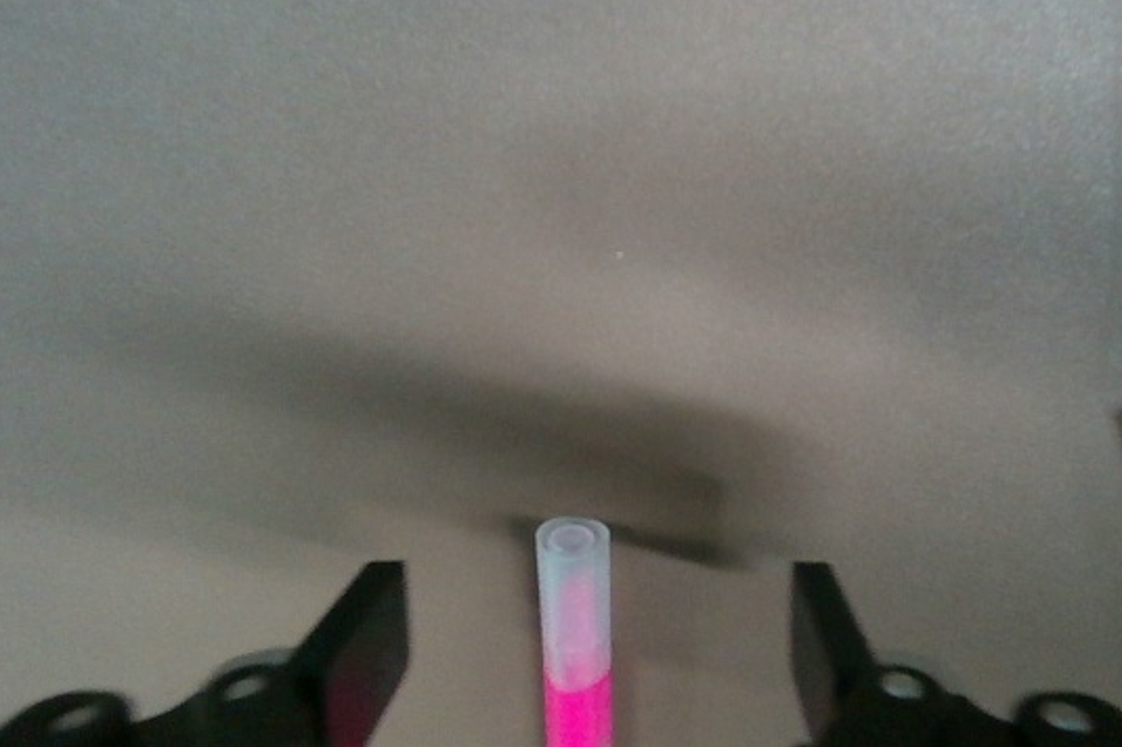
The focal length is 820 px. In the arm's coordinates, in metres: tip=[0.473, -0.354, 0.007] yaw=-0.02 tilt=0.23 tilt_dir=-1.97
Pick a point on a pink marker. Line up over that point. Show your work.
Pink marker: pixel (575, 678)
Going straight down, the gripper lands at: (606, 594)
Error right in the picture ≈ -0.008 m
Error up in the picture ≈ -0.021 m
Picture right, in the arm's axes = (cos(yaw), sin(yaw)) = (cos(-0.02), sin(-0.02)) = (1.000, -0.020)
Picture up, in the arm's axes = (-sin(yaw), cos(yaw)) = (0.020, 1.000)
Move = error right * picture right + error up * picture up = -0.008 * (1.000, -0.020) + (-0.021) * (0.020, 1.000) = (-0.008, -0.021) m
New position = tip + move = (0.473, -0.354) + (-0.008, -0.021) = (0.465, -0.375) m
Distance to move = sqrt((-0.008)^2 + (-0.021)^2) = 0.022 m
Lined up already (within 0.02 m)? 0.022 >= 0.02, so no
